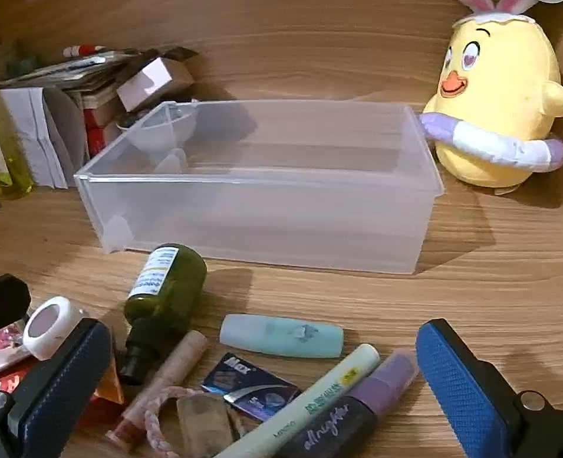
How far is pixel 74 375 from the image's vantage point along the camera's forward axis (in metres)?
0.08

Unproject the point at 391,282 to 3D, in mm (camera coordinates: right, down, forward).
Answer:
(78, 38, 248)

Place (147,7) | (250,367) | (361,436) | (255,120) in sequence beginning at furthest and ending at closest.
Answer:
(147,7)
(255,120)
(250,367)
(361,436)

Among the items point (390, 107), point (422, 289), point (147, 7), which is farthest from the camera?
point (147, 7)

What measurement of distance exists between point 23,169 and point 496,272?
534 mm

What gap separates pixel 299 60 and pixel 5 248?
0.40 metres

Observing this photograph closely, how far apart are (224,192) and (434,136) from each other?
0.638 ft

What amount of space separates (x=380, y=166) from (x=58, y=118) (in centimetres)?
36.0

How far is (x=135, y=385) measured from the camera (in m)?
0.17

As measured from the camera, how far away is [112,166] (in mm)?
281

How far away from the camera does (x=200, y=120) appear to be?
369 millimetres

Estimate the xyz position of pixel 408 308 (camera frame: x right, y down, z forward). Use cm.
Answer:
(8.4, 5.3, 22.7)

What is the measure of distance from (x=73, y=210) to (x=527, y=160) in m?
0.44

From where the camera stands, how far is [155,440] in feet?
0.48

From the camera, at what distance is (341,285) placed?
0.819 ft

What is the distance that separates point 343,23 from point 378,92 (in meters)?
0.10

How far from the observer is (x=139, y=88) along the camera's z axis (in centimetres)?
38.3

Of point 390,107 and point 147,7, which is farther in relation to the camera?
point 147,7

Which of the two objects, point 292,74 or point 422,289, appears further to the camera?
point 292,74

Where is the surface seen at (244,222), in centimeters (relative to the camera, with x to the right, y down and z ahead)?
(-2.5, -0.5, 24.6)

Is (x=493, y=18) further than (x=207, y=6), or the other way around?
(x=207, y=6)

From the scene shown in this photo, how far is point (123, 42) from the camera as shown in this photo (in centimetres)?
42.1

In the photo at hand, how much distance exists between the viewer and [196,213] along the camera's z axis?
0.814ft
